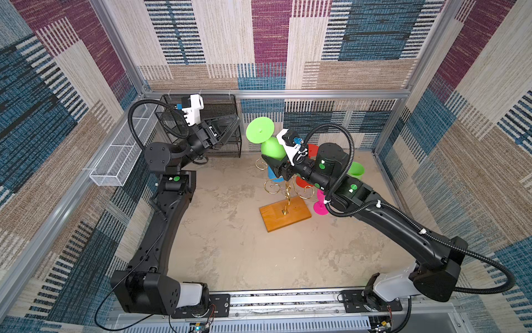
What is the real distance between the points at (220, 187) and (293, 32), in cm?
74.7
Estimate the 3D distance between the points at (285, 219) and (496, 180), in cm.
71.6
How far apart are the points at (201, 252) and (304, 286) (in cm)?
43.5
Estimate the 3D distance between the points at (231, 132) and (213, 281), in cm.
59.2
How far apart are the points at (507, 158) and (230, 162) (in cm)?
105.9
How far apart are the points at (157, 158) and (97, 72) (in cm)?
53.1
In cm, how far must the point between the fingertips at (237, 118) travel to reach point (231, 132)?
4.2
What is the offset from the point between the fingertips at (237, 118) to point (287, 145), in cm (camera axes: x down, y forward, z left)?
7.0, -1.5, -12.5
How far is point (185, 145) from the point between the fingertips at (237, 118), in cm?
14.4
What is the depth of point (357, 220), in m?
0.956
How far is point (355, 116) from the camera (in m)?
1.097
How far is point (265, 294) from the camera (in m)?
0.782
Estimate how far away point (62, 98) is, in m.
0.584
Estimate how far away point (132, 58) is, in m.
0.844
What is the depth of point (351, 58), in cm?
86.2
